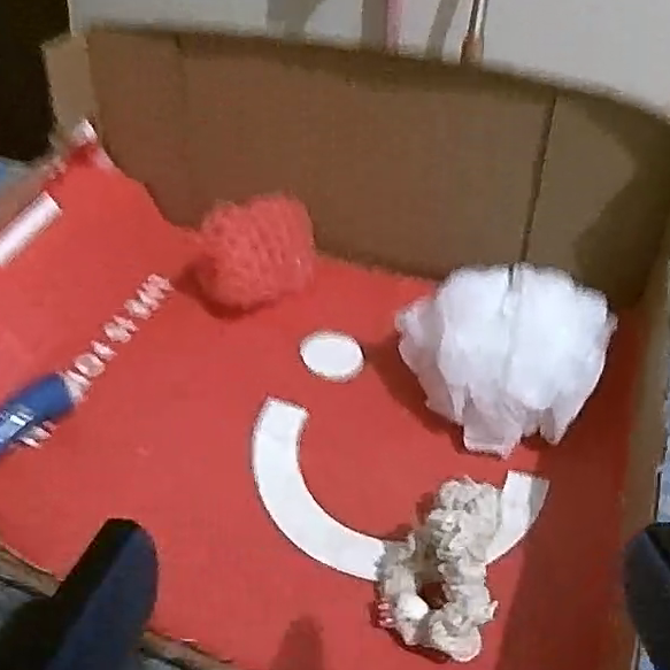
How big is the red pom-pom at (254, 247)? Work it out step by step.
Actual span ≈ 5.5 cm
Edge pixels: (247, 203), (264, 305)
Span in the image = √((264 − 247)² + (305 − 203)²) = 103 px
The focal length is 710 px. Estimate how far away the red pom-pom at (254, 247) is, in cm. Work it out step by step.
Depth = focal length × actual span / span in the image = 710 × 5.5 / 103 = 37.9 cm
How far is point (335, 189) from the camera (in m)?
0.398
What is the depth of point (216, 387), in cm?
34.6
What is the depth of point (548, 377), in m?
0.301
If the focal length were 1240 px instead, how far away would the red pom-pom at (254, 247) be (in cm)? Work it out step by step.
Depth = focal length × actual span / span in the image = 1240 × 5.5 / 103 = 66.2 cm
